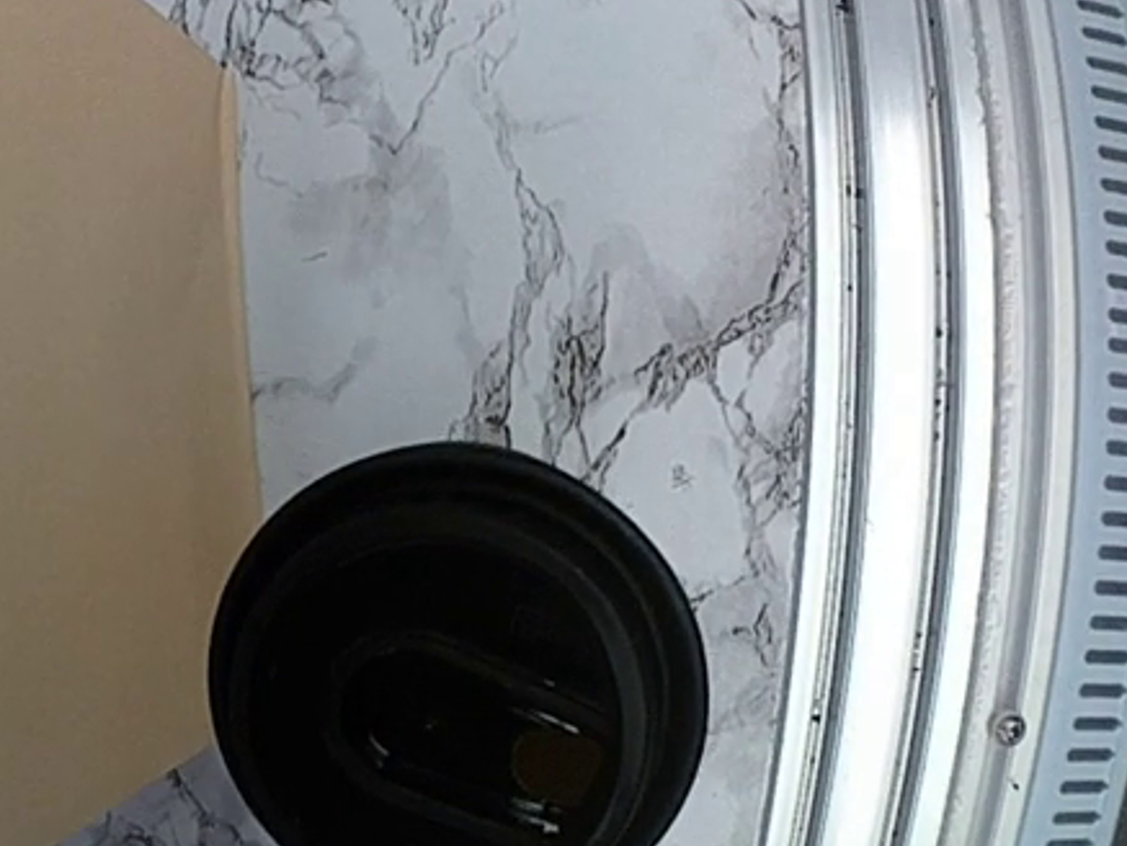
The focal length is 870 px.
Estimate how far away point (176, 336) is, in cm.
22.9
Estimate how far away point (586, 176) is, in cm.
24.3
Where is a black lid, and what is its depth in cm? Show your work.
Position in the image: (462, 664)
Opposite edges: (235, 574), (681, 797)
Span in pixels = sqrt((681 - 235)^2 + (797 - 574)^2) = 499 px
Real span ≈ 8.4 cm
Depth = focal length * real span / span in pixels = 870 * 8.4 / 499 = 14.6 cm
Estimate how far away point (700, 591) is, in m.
0.244
